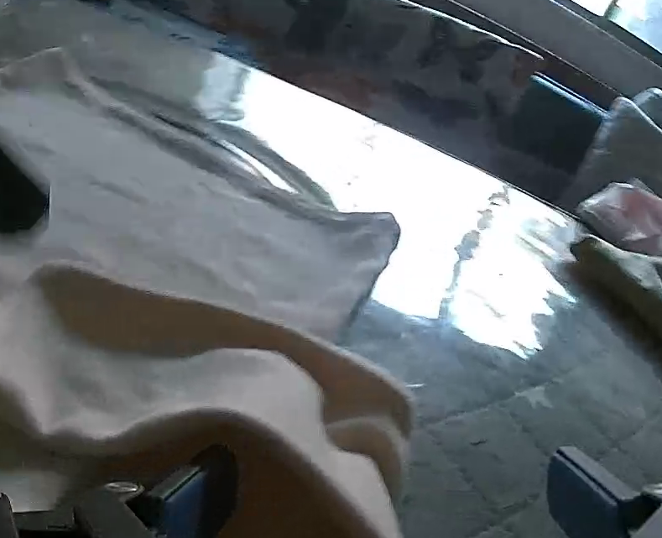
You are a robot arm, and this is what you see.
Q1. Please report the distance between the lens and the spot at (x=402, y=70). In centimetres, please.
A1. Its depth is about 175.3 centimetres.

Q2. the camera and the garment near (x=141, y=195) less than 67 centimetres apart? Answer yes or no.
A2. yes

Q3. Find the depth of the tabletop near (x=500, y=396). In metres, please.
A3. The tabletop near (x=500, y=396) sits about 0.291 metres away.

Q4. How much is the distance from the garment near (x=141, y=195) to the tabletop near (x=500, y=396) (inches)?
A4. Best guess: 8.2 inches.

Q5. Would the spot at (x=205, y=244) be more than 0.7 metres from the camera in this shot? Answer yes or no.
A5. no

